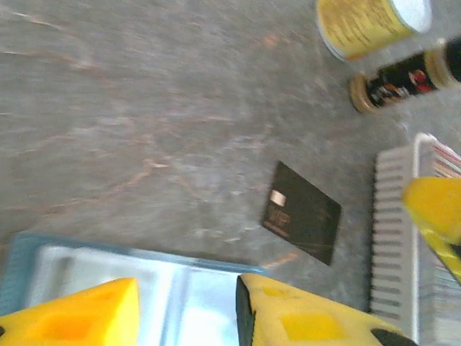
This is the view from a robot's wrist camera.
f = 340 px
Operator: If the image were flipped top to bottom before planning, on which side, right or left, would the open card holder near <82, 274> appear?
Robot: left
Operator: Reading the photo left to right like a line of English text, do you come to the white tray near <395, 217> before or after the photo's centre?
Robot: after
Operator: A vertical line starts at the photo's centre and slides sideways. To cross the white tray near <395, 217> before reaching a side edge, which way should it slide, left or right?
Robot: right
Operator: Would the centre of the photo get closer to the open card holder near <82, 274> if the open card holder near <82, 274> were nudged slightly rightward?
Robot: yes
